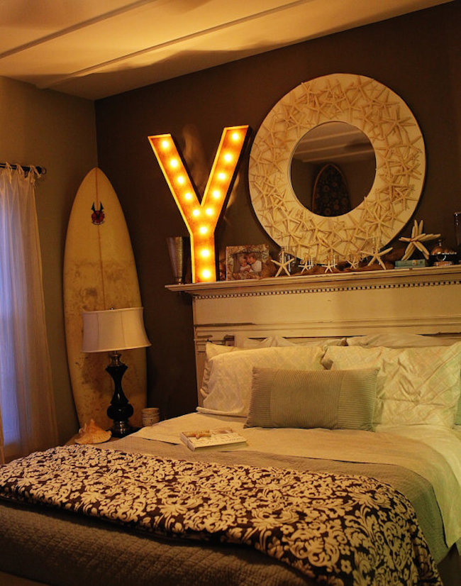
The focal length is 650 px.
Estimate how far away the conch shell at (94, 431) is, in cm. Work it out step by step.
Edge pixels: (75, 436), (111, 436)
Physical span ≈ 20.5 cm
Span in pixels = 111 - 75 = 36 px
Depth = focal length · physical span / span in pixels = 650 · 20.5 / 36 = 370.1 cm
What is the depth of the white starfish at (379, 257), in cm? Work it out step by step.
Edge pixels: (368, 266), (391, 247)
Physical span ≈ 16.0 cm
Span in pixels = √((391 - 368)² + (266 - 247)²) = 30 px
Depth = focal length · physical span / span in pixels = 650 · 16.0 / 30 = 346.7 cm
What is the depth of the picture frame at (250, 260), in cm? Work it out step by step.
Edge pixels: (225, 258), (269, 258)
Physical span ≈ 26.4 cm
Span in pixels = 269 - 225 = 44 px
Depth = focal length · physical span / span in pixels = 650 · 26.4 / 44 = 390.0 cm
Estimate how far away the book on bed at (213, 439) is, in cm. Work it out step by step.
Edge pixels: (182, 442), (243, 437)
Physical span ≈ 25.5 cm
Span in pixels = √((243 - 182)² + (442 - 437)²) = 61 px
Depth = focal length · physical span / span in pixels = 650 · 25.5 / 61 = 271.7 cm
